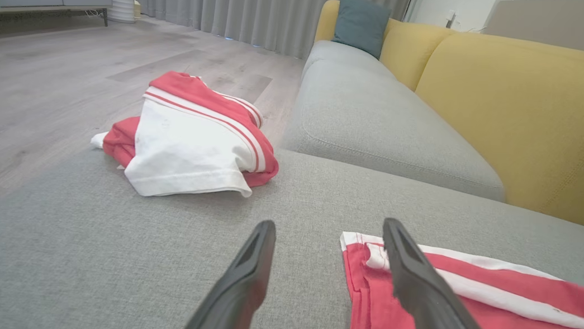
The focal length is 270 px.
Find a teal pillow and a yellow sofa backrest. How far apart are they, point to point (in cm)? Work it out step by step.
Teal pillow: at (363, 16), depth ~ 233.8 cm
Yellow sofa backrest: at (566, 114), depth ~ 60.9 cm
Difference in the image plane ~ 144.4 cm
Depth difference = 233.8 - 60.9 = 172.9 cm
Straight-line distance = sqrt(difference in the image plane**2 + depth difference**2) = sqrt(144.4**2 + 172.9**2) = 225.3 cm
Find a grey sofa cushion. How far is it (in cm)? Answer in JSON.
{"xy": [100, 261], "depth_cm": 19.0}
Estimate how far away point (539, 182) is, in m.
0.646
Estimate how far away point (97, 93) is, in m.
1.190
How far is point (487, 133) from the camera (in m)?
0.854
